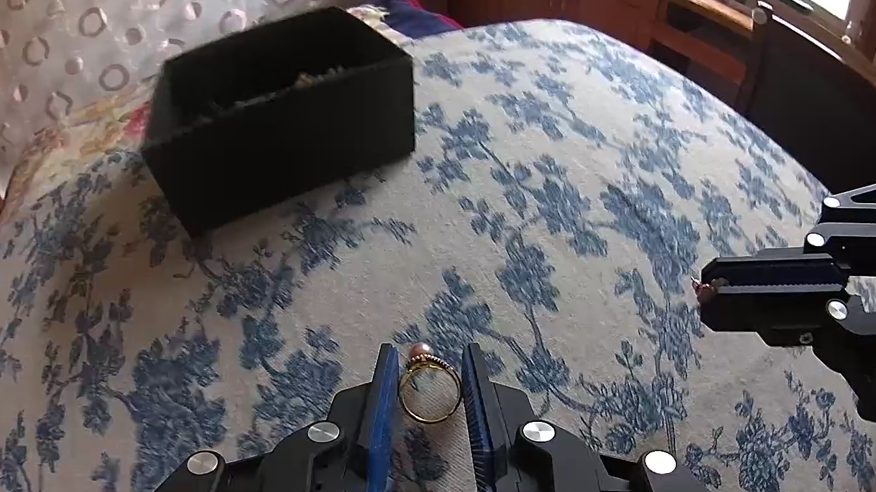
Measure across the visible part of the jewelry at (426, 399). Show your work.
Actual span ≈ 2.2 cm
Edges: (419, 422), (441, 358)
Span in pixels = √((441 − 419)² + (422 − 358)²) = 68 px
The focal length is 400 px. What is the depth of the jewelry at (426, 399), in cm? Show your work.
Depth = focal length × actual span ÷ span in pixels = 400 × 2.2 ÷ 68 = 12.9 cm
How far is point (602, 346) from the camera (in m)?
0.138
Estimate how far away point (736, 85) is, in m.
0.899
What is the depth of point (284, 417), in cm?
12.2
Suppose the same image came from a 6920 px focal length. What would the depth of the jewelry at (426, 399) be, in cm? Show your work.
Depth = focal length × actual span ÷ span in pixels = 6920 × 2.2 ÷ 68 = 223.9 cm
